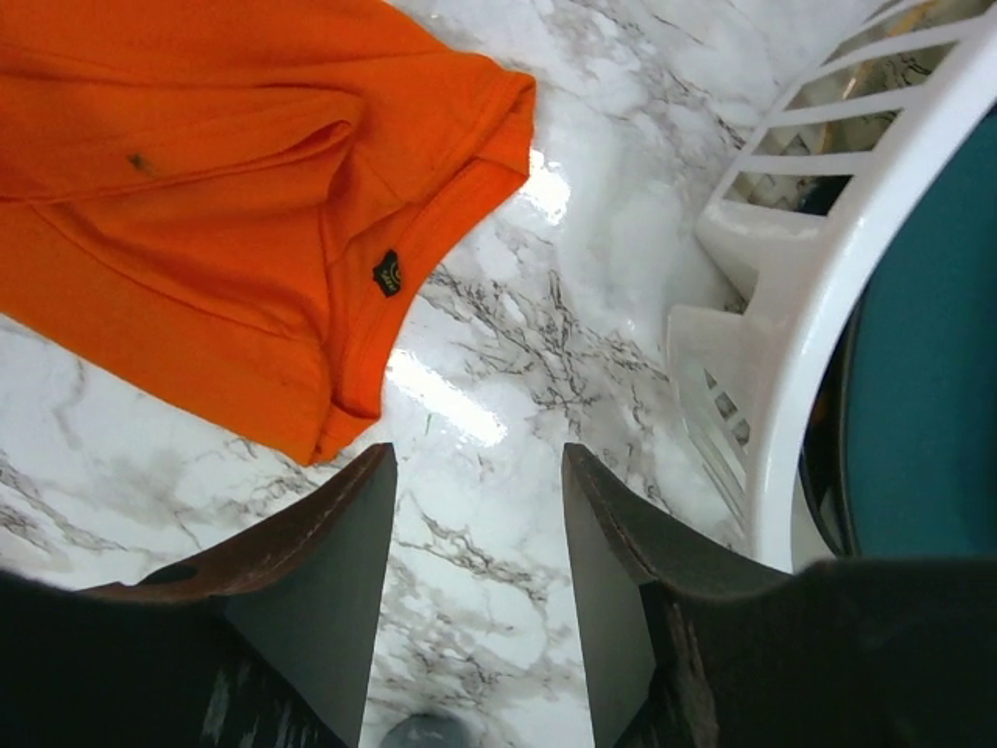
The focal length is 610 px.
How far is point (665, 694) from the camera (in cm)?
6.2
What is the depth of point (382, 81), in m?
0.263
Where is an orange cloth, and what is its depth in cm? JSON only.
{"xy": [220, 164], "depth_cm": 26.6}
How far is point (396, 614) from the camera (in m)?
0.387
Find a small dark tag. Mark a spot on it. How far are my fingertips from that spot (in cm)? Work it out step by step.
Where the fingertips would meet: at (477, 458), depth ~ 14.9 cm
Small dark tag: at (385, 273), depth ~ 29.5 cm
Ahead = object depth - fingertip depth = 29.5 - 14.9 = 14.6 cm
Right of the fingertips ~ -5.0 cm
Down from the fingertips ~ -7.0 cm
Distance = sqrt(ahead**2 + right**2 + down**2) = sqrt(14.6**2 + (-5.0)**2 + (-7.0)**2) = 16.9 cm
